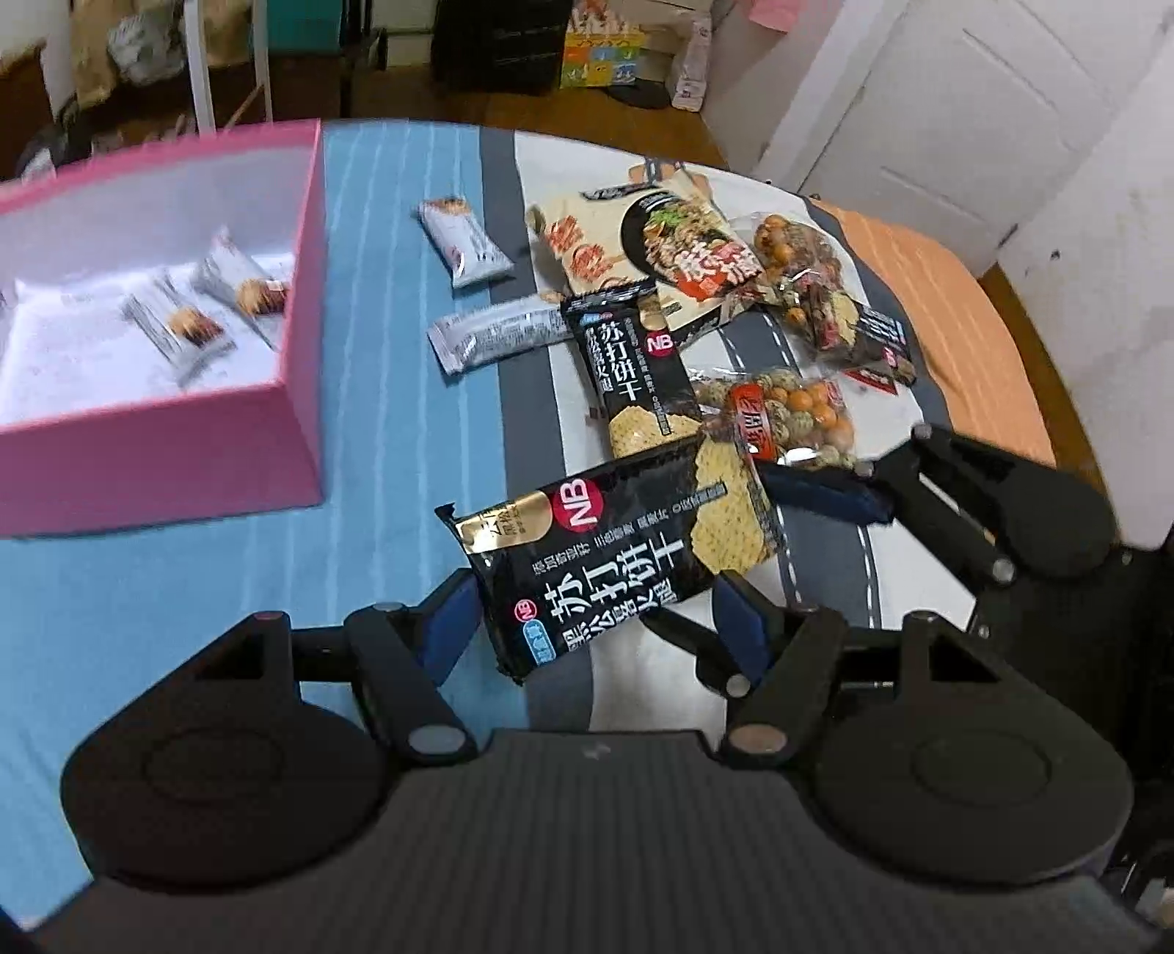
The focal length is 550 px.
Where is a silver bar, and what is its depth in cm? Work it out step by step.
Position in the image: (498, 337)
Edge pixels: (433, 351), (559, 311)
Span in the image = √((559 − 433)² + (351 − 311)²) = 132 px
Physical span ≈ 8.1 cm
Depth = focal length × physical span ÷ span in the image = 550 × 8.1 ÷ 132 = 33.8 cm
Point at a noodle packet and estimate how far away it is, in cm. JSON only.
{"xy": [653, 249], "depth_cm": 35.7}
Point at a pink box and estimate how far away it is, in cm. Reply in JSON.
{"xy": [183, 441], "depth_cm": 17.8}
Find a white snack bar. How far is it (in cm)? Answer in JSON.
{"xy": [466, 242], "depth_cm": 34.7}
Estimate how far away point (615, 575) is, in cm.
17.3
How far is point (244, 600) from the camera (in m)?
0.229
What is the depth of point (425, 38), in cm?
124.4
